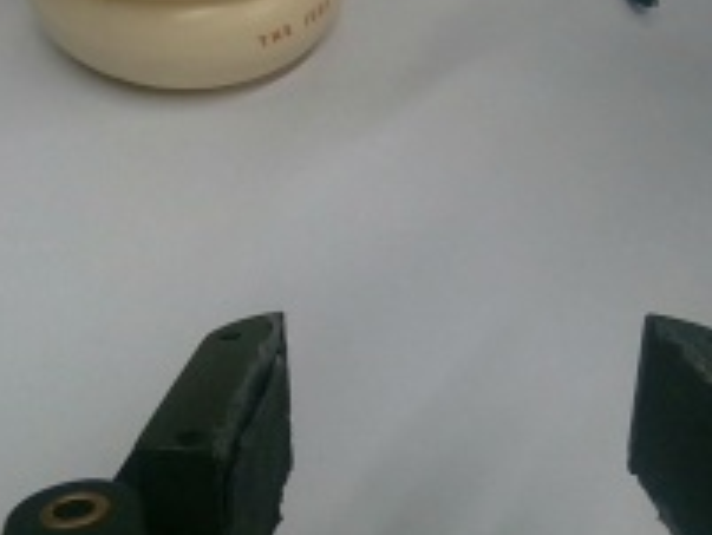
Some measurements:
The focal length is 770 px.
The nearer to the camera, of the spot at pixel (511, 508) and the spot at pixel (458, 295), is the spot at pixel (511, 508).
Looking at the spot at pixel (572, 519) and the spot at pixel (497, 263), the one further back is the spot at pixel (497, 263).
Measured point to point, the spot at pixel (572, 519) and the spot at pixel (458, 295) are 6.8 cm apart.
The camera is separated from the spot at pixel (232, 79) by 25.1 cm.
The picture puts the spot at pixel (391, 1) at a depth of 29.5 cm.
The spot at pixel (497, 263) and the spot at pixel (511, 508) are 7.4 cm apart.
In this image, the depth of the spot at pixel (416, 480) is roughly 18.1 cm.
